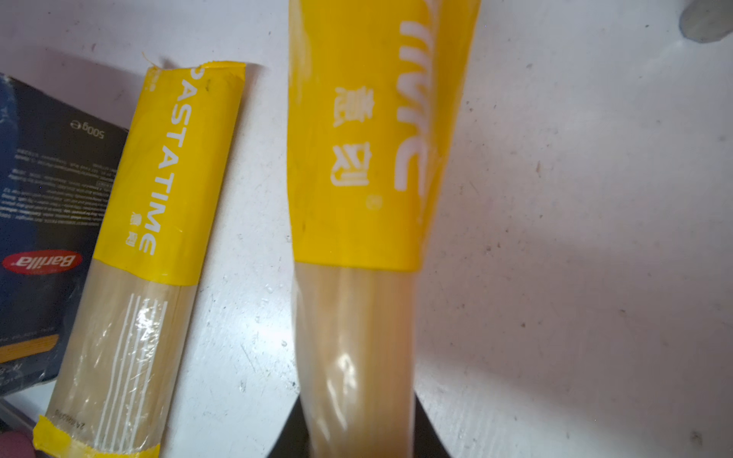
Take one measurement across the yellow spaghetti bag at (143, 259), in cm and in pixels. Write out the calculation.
Actual size ≈ 7.9 cm
Opposite edges: (95, 248), (200, 272)
Size in pixels = √((200 - 95)² + (272 - 248)²) = 108 px
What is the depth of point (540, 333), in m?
0.149
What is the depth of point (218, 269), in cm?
18.4
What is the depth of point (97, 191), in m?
0.188
